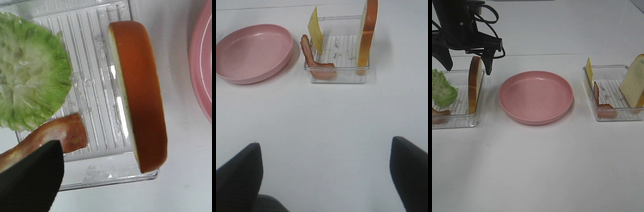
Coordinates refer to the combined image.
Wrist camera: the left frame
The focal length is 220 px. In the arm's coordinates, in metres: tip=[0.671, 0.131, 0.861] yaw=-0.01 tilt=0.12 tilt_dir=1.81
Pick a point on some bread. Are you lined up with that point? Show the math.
Bread: at (141, 92)
Going straight down, the gripper lands at: (137, 152)
Offset right in the image ≈ 0.001 m
Offset up in the image ≈ 0.035 m
Image right, in the arm's axes = (cos(yaw), sin(yaw)) = (cos(-0.01), sin(-0.01)) = (1.000, -0.010)
Image up, in the arm's axes = (-sin(yaw), cos(yaw)) = (0.010, 1.000)
Move = offset right · image right + offset up · image up = 0.001 · (1.000, -0.010) + 0.035 · (0.010, 1.000) = (0.001, 0.035) m
New position = tip + move = (0.671, 0.131) + (0.001, 0.035) = (0.672, 0.166) m
Distance to move = √(0.001² + 0.035²) = 0.035 m
Lined up (within 0.02 m)? 0.035 ≥ 0.02, so no
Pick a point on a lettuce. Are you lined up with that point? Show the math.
Lettuce: at (28, 79)
Going straight down, the gripper lands at: (137, 152)
Offset right in the image ≈ -0.116 m
Offset up in the image ≈ 0.019 m
Image right, in the arm's axes = (cos(yaw), sin(yaw)) = (cos(-0.01), sin(-0.01)) = (1.000, -0.010)
Image up, in the arm's axes = (-sin(yaw), cos(yaw)) = (0.010, 1.000)
Move = offset right · image right + offset up · image up = -0.116 · (1.000, -0.010) + 0.019 · (0.010, 1.000) = (-0.116, 0.020) m
New position = tip + move = (0.671, 0.131) + (-0.116, 0.020) = (0.555, 0.151) m
Distance to move = √((-0.116)² + 0.020²) = 0.118 m
Lined up (within 0.02 m)? 0.118 ≥ 0.02, so no
